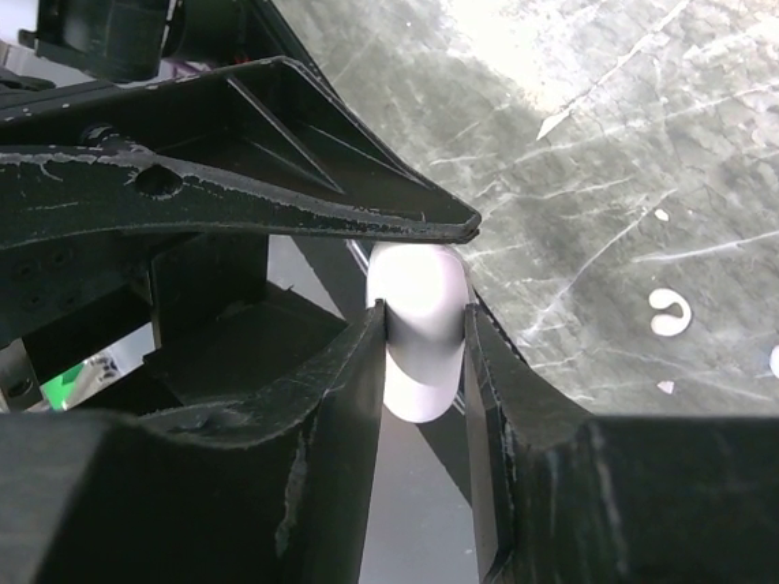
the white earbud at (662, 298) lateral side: right
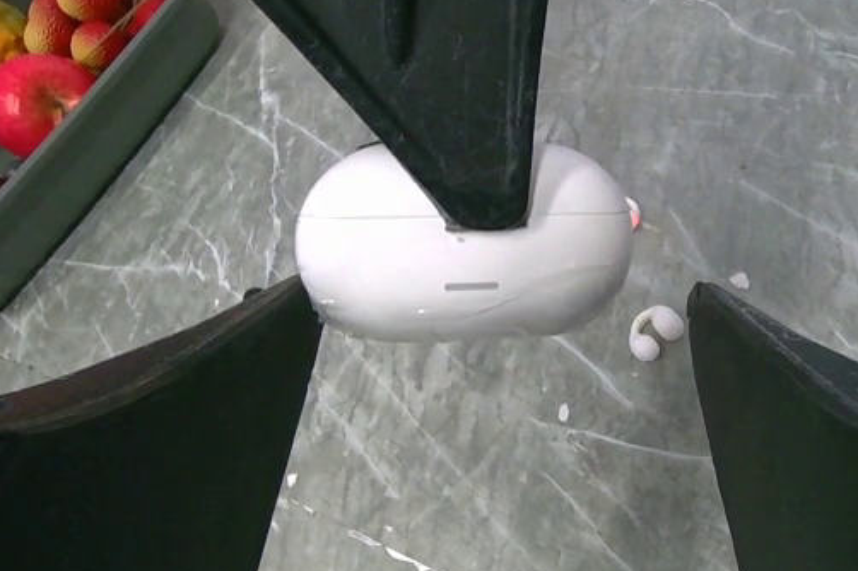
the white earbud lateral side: right
